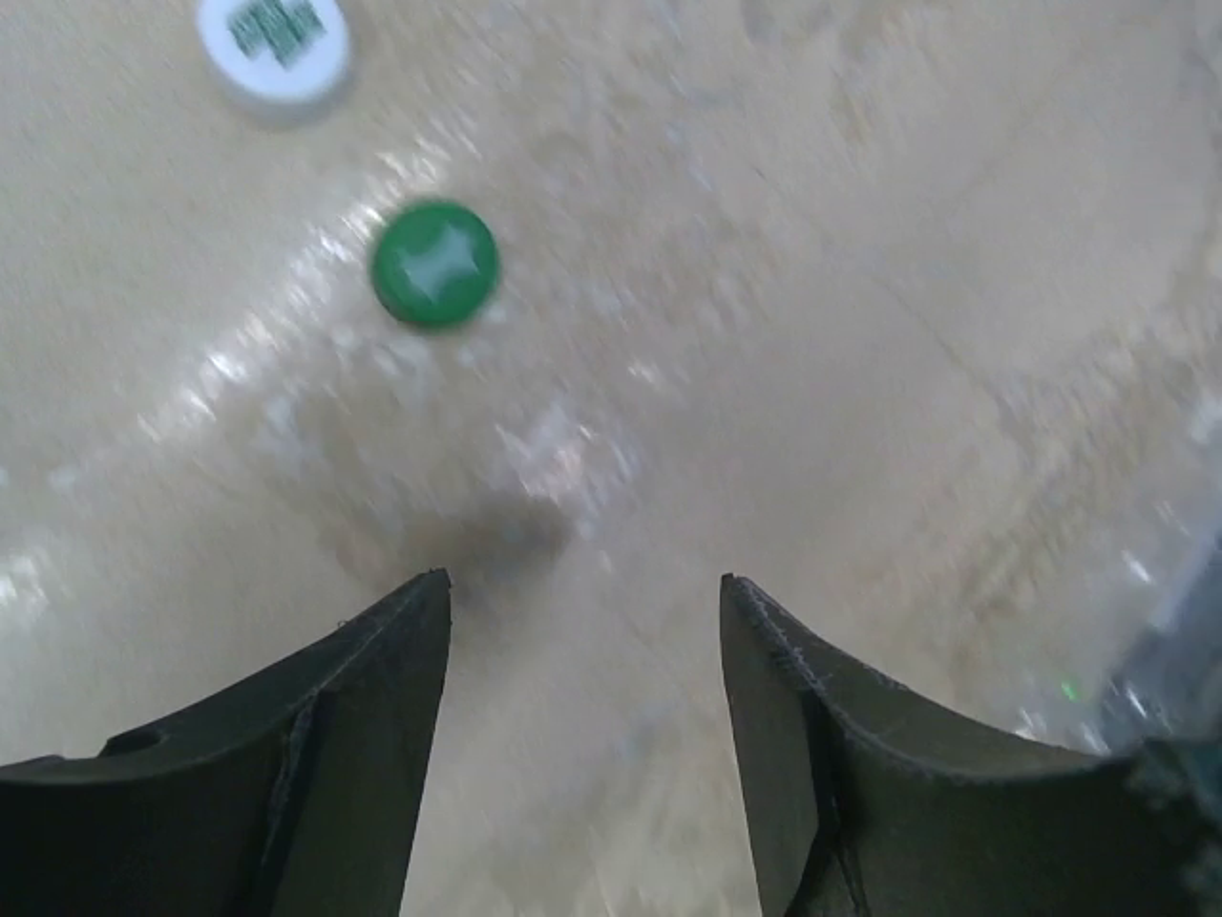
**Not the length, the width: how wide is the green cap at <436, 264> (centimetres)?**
3.0

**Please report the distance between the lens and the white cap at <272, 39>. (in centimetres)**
15.4

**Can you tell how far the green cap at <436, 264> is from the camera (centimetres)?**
16.8

